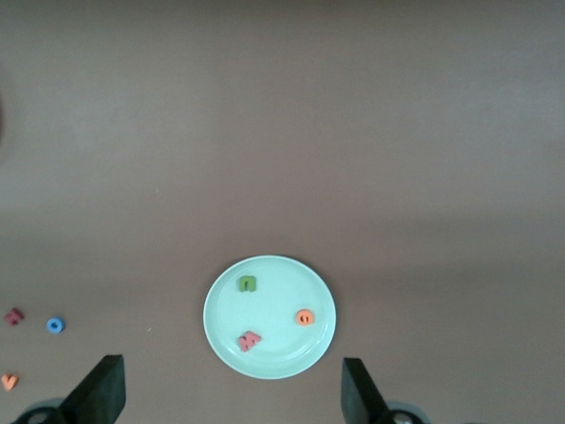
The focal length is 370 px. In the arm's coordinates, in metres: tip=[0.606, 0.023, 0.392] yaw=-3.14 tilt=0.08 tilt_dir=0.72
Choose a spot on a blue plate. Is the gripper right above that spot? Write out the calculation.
Blue plate: pixel (257, 297)
Spot straight below the gripper: (266, 227)
Error right in the image ≈ -0.015 m
Error up in the image ≈ -0.110 m
Image right, in the arm's axes = (cos(yaw), sin(yaw)) = (cos(-3.14), sin(-3.14)) = (-1.000, -0.002)
Image up, in the arm's axes = (-sin(yaw), cos(yaw)) = (0.002, -1.000)
Move = error right * image right + error up * image up = -0.015 * (-1.000, -0.002) + (-0.110) * (0.002, -1.000) = (0.015, 0.110) m
New position = tip + move = (0.606, 0.023) + (0.015, 0.110) = (0.621, 0.133) m
Length of the move = sqrt(0.015^2 + 0.110^2) = 0.111 m
Lined up (within 0.02 m)? 0.111 >= 0.02, so no
